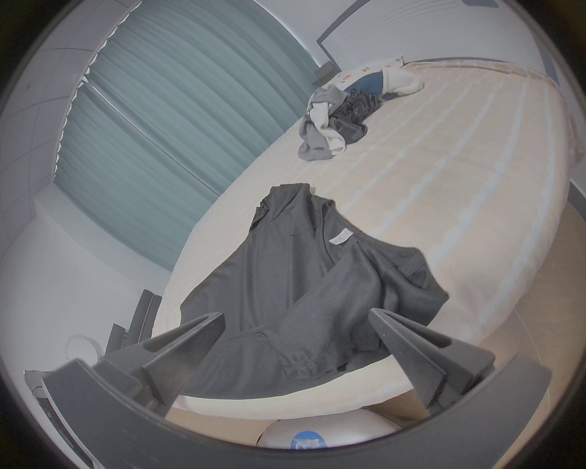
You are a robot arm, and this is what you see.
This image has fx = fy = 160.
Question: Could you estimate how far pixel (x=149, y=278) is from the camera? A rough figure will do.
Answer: Its depth is about 200 cm.

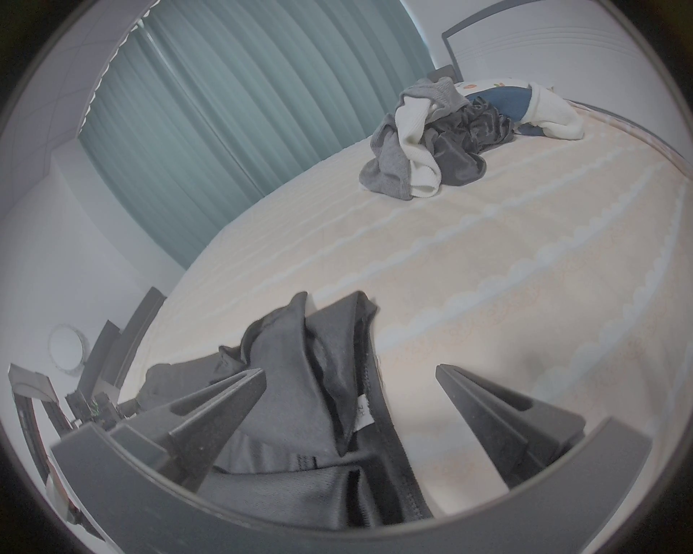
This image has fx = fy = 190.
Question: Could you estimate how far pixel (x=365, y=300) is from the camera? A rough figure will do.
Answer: Its depth is about 16 cm.

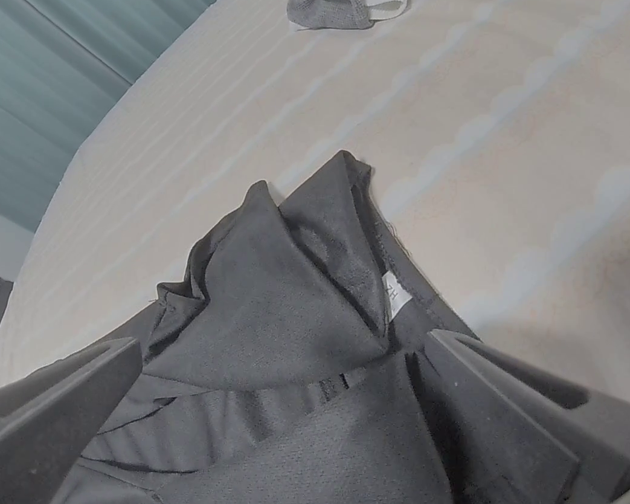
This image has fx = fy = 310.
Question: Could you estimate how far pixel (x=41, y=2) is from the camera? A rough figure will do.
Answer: Its depth is about 85 cm.

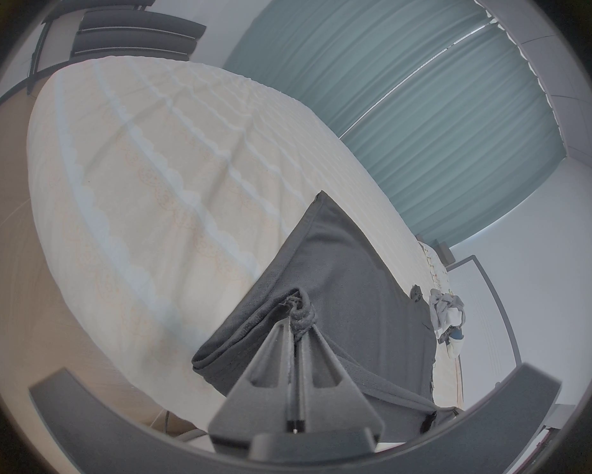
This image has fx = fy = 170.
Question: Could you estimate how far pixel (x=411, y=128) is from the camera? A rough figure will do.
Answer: Its depth is about 116 cm.

